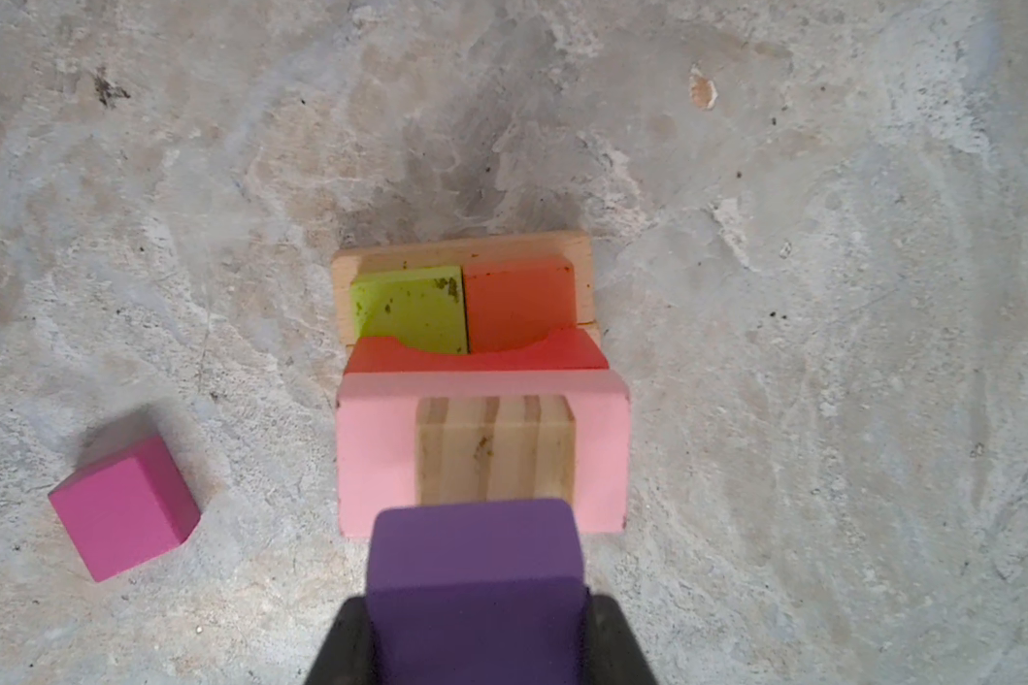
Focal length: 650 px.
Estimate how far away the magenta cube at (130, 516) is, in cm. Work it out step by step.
Physical size ~ 3.2 cm
Edge pixels: (101, 460), (152, 558)
Apparent size = sqrt((152 - 101)**2 + (558 - 460)**2) = 110 px
Depth = focal length * physical size / apparent size = 650 * 3.2 / 110 = 18.9 cm
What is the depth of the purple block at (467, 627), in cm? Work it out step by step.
Physical size ~ 2.7 cm
Edge pixels: (376, 634), (580, 620)
Apparent size = sqrt((580 - 376)**2 + (634 - 620)**2) = 204 px
Depth = focal length * physical size / apparent size = 650 * 2.7 / 204 = 8.6 cm
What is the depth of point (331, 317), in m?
0.204
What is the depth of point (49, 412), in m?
0.204
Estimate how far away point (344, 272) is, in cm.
18.7
